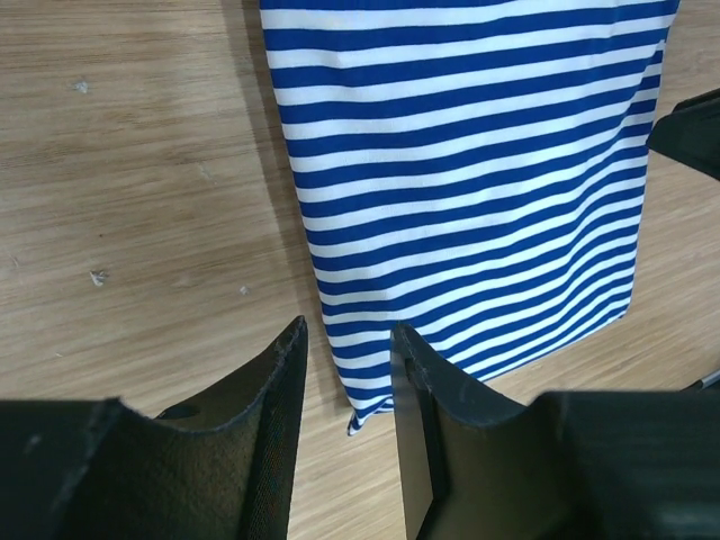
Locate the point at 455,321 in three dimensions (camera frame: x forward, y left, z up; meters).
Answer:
(0.181, -0.039, -0.020)

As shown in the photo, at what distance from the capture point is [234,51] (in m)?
0.128

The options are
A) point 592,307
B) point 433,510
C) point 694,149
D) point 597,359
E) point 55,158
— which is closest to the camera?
point 433,510

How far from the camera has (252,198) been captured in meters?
0.146

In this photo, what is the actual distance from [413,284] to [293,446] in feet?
0.256

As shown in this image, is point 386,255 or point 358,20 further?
point 386,255

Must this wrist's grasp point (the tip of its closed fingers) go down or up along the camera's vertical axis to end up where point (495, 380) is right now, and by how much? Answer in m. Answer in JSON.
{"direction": "down", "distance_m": 0.041}

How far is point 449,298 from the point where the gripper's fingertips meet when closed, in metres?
0.047

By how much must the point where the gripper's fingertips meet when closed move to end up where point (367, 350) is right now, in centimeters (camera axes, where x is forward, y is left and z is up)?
(1.9, -0.6, -1.1)

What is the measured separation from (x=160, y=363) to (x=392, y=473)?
0.452 feet

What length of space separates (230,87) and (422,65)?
0.058 meters

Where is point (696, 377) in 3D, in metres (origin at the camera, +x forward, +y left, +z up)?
(0.369, -0.284, -0.089)

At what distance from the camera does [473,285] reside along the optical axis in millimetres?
178

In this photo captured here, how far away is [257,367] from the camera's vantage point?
0.099 m

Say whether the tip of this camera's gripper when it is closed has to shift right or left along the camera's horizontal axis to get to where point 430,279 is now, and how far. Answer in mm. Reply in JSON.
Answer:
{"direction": "right", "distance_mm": 29}

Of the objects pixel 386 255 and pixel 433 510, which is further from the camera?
pixel 386 255

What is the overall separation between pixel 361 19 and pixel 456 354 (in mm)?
132

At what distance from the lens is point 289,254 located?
159mm

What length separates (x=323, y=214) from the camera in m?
0.140

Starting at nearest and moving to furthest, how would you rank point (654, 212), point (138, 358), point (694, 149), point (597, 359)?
point (138, 358) → point (694, 149) → point (654, 212) → point (597, 359)

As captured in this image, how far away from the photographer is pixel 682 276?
29.6 cm

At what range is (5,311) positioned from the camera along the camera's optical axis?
12.5 cm

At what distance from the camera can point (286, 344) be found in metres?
0.115

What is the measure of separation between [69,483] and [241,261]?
12.5cm

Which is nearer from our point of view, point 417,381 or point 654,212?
point 417,381

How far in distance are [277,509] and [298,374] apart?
0.119 ft

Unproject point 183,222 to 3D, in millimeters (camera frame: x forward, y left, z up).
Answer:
(139, 56, 16)
